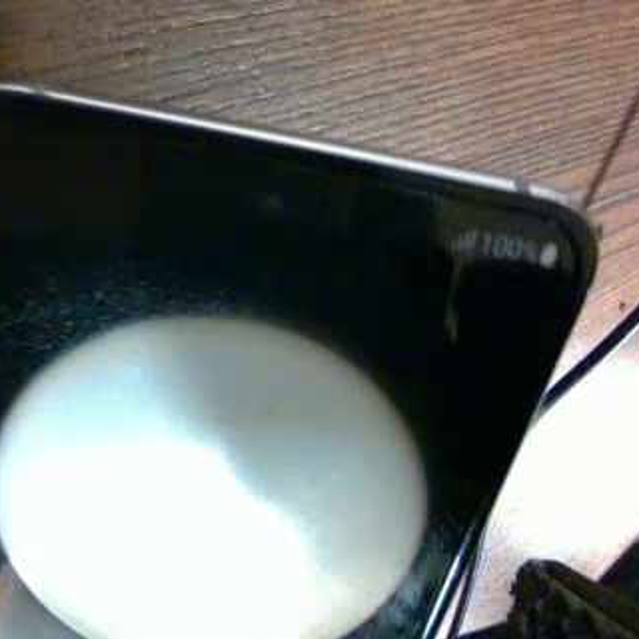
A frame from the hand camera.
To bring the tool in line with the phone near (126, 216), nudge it left.
